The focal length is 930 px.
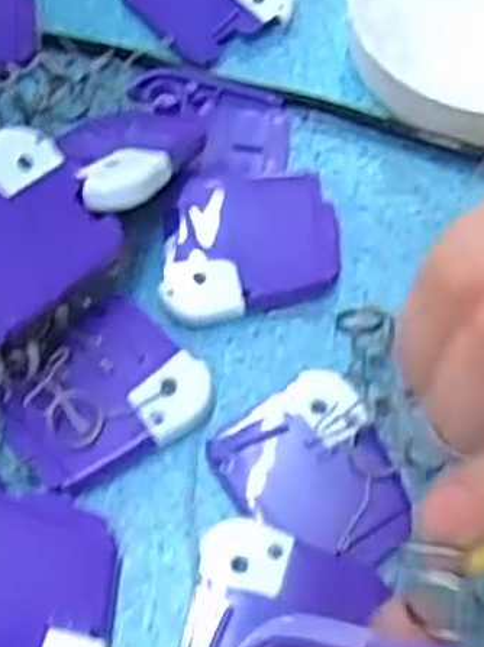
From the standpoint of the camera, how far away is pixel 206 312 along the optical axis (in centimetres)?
31.2

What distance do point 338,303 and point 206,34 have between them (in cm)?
12.7

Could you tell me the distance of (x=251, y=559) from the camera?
271mm

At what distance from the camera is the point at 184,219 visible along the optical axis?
32.0 centimetres

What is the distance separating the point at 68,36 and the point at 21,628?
23.1 cm

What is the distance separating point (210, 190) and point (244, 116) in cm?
4.5

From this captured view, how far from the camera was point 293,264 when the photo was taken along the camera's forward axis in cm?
31.6

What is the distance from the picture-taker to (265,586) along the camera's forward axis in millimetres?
268

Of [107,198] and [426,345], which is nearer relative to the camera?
[426,345]

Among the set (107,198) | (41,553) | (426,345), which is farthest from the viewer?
(107,198)

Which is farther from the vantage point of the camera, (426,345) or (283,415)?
(283,415)

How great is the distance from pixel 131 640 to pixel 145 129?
0.181m

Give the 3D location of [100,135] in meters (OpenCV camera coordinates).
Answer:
(-0.053, -0.070, 0.346)

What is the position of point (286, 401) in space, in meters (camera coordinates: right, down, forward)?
(0.014, 0.025, 0.301)

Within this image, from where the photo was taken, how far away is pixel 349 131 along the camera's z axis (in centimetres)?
35.2

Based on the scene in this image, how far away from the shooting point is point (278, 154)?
0.347 meters

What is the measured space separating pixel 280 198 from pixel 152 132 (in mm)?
56

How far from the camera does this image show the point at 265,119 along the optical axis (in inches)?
13.95

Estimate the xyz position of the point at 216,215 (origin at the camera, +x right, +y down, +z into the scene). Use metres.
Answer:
(-0.009, -0.037, 0.321)

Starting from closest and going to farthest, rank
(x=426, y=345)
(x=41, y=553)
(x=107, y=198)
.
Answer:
(x=426, y=345) < (x=41, y=553) < (x=107, y=198)

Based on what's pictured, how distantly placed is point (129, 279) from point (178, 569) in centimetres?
10.3

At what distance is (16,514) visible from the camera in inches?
10.61
